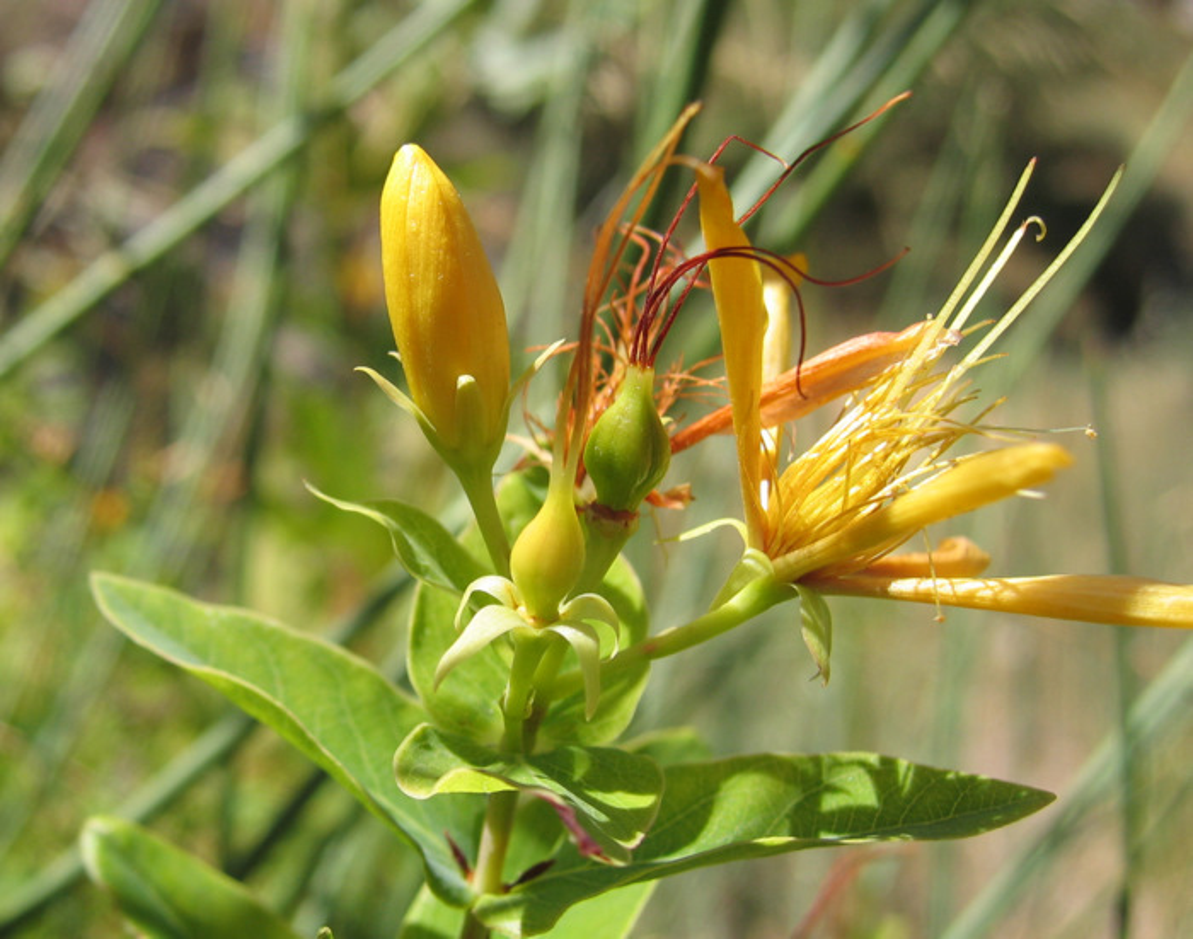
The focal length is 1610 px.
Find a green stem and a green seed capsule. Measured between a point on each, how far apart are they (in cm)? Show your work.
Green stem: pixel (689, 631), depth ≈ 11.5 cm
Green seed capsule: pixel (628, 445), depth ≈ 11.4 cm
Difference across the image ≈ 1.4 cm
Depth difference = 11.5 - 11.4 = 0.1 cm
Total distance = sqrt(difference across the image^2 + depth difference^2) = sqrt(1.4^2 + 0.1^2) = 1.4 cm
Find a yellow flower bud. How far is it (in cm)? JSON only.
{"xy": [443, 307], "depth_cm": 11.4}
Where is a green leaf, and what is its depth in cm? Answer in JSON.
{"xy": [300, 704], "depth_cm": 13.0}
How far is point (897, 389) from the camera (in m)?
0.13
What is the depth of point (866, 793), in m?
0.12
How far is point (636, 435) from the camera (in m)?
0.11
